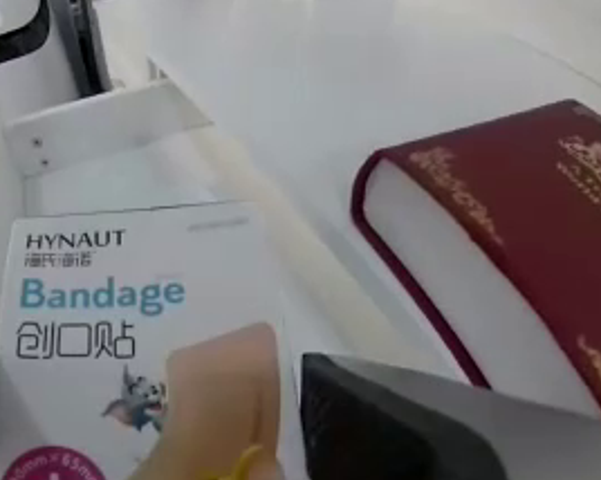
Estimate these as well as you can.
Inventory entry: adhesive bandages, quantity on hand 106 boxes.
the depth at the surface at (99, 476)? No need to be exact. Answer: 2 inches
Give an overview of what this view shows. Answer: A white box of Hynaut bandages stands at the lower left, with a thick dark red book lying on a white surface to the right. A dark gripper-like part juts in at the bottom, and part of a white and black object shows at the upper left.
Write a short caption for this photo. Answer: Bandage box beside a red book
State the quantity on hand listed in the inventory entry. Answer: The entry lists 106 boxes on hand.
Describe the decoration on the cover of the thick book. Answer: The cover has ornate gold-coloured designs on a dark red background.
